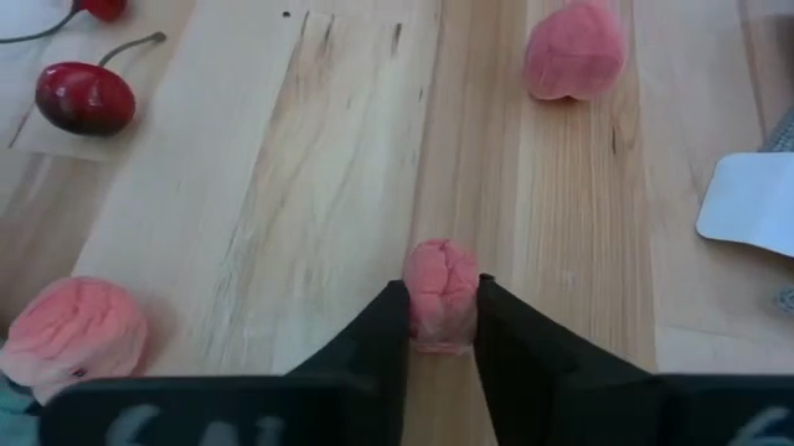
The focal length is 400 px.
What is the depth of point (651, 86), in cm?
15.1
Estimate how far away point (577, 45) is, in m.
0.128
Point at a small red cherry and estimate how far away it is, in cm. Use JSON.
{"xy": [83, 93], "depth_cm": 12.1}
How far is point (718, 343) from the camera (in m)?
0.118
